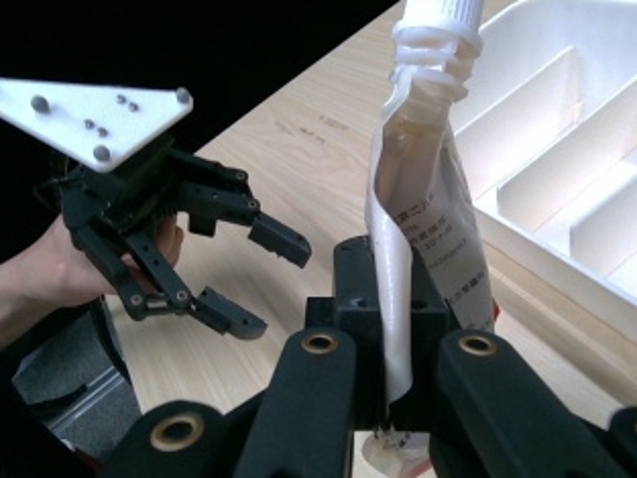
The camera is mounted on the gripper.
Question: What distance separates the point at x=597, y=43 from the camera?
Answer: 10.8 inches.

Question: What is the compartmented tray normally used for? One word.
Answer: Organizing

Question: Which is nearer in depth, the point at x=290, y=198 or the pouch at pixel x=420, y=228?
Answer: The pouch at pixel x=420, y=228.

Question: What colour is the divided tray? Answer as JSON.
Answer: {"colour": "white"}

Question: Compute the depth of the point at x=501, y=62 in camera coordinates.
Answer: 11.9 inches.

Question: If I drew a straight line from the point at x=544, y=143 to the pouch at pixel x=420, y=228, how long would it be?
Answer: 10.5 inches.

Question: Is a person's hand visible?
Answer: Yes, on the left.

